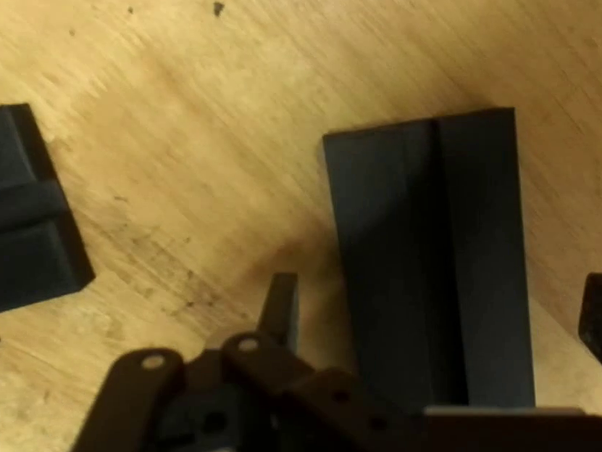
How far apart are the black bar at <398, 266> and point <88, 165> in real space, point to point? I need it in mm. Digits only. -> 111
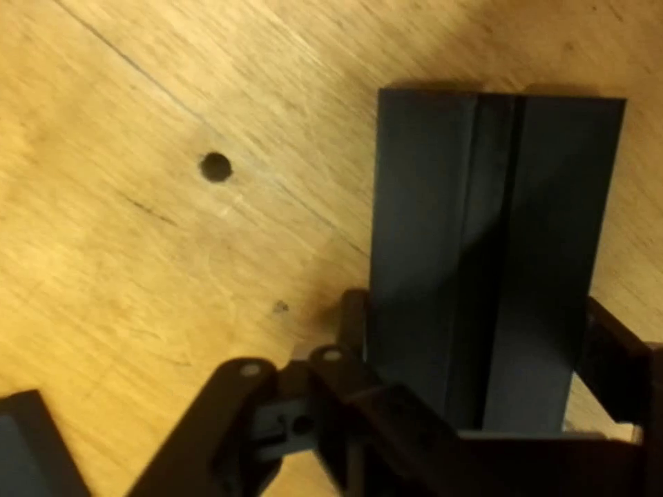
How far apart are point <302, 371> and point <104, 437> in real space, point to point? I need it in mm. Digits only. -> 112
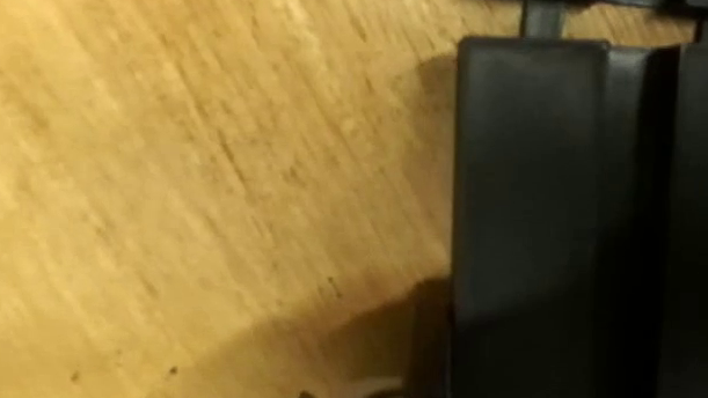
How far apart are the held bar at <545, 157> and point <123, 297> in real space, point to point? I need it in mm. Digits only. -> 93
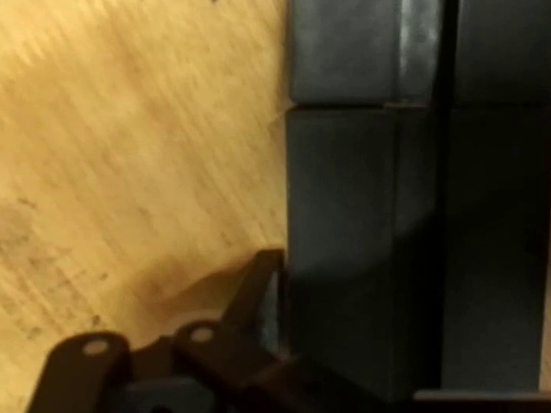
How far apart are point <84, 182> and the end bar at <342, 184> in real space, point to point? I need it in mm. Digits only. -> 67
